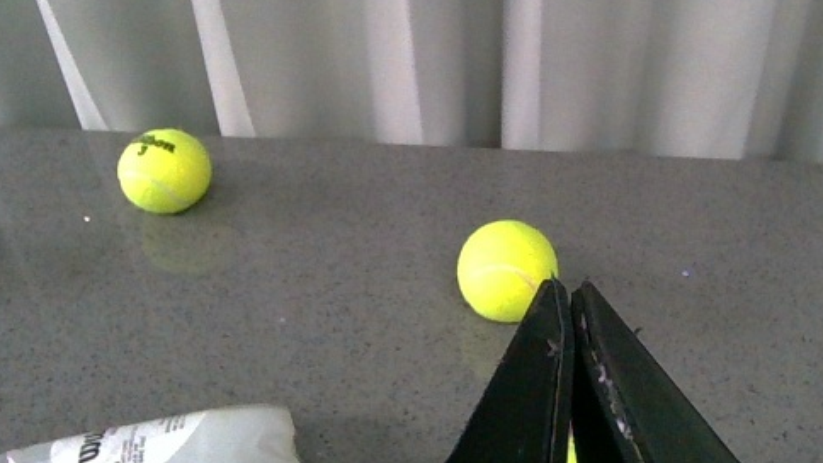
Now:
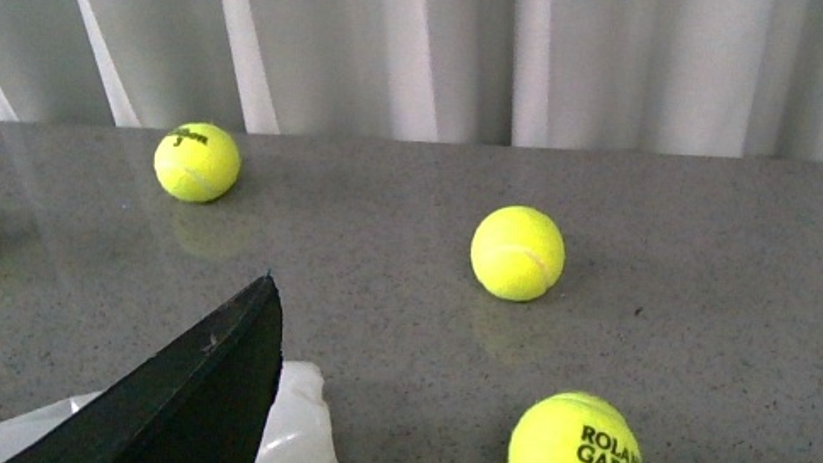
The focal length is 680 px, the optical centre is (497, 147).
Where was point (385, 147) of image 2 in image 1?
[367, 151]
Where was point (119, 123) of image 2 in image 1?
[85, 126]
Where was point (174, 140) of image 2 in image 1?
[138, 148]
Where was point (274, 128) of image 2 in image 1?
[249, 131]
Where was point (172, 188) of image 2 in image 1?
[138, 199]
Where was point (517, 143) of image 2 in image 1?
[507, 146]
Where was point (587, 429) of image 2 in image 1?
out of view
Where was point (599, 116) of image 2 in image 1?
[592, 117]
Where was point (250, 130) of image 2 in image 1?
[224, 132]
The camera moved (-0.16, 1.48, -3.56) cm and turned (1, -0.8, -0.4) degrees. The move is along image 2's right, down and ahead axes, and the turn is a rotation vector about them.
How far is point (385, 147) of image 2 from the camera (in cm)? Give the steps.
In image 1: (367, 151)
Lens distortion: small
Corrected for the turn = (367, 151) rotated by (-1, 0.8, 0.4) degrees = (377, 162)
Disparity in y = 162 − 147 = 15 px
Pixels from centre = 162 − 147 = 15 px
Depth = (focal length × move down − pixels from centre × move ahead) ÷ disparity = (680 × 1.48 − 15 × (-3.56)) ÷ 15 = (1006.4 − (-53.4)) ÷ 15 = 1059.8 ÷ 15 = 70.7 cm
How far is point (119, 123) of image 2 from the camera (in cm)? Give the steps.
In image 1: (85, 126)
Lens distortion: small
Corrected for the turn = (85, 126) rotated by (-1, 0.8, 0.4) degrees = (98, 135)
Disparity in x = 98 − 119 = -21 px
Pixels from centre = 98 − 497 = -399 px
Depth = (focal length × move right − pixels from centre × move ahead) ÷ disparity = (680 × (-0.16) − (-399) × (-3.56)) ÷ (-21) = (-108.8 − 1420.44) ÷ (-21) = -1529.24 ÷ (-21) = 72.8 cm
